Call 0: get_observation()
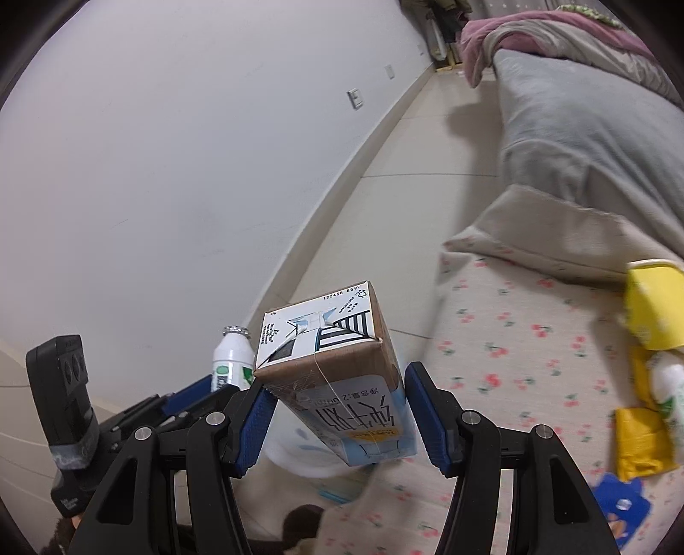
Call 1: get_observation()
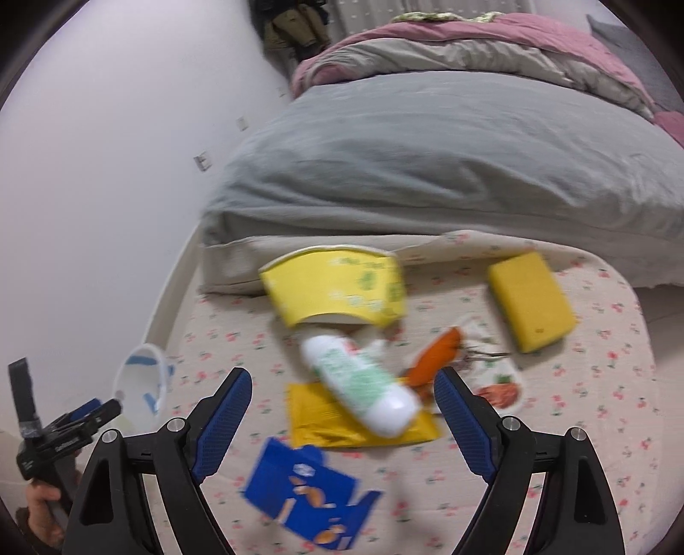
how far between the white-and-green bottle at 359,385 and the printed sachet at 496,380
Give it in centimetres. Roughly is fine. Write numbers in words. eleven centimetres
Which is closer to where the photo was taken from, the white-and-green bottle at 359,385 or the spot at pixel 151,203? the white-and-green bottle at 359,385
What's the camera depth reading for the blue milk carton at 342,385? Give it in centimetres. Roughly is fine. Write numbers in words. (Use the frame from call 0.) nine centimetres
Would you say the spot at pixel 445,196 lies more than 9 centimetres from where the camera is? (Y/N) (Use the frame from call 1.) Y
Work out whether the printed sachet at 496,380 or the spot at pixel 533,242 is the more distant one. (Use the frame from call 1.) the spot at pixel 533,242
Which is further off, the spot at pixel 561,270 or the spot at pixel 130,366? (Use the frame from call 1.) the spot at pixel 130,366
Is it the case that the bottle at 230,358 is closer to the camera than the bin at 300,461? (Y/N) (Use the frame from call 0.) Y
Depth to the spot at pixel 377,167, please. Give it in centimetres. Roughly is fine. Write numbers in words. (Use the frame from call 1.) twenty-two centimetres
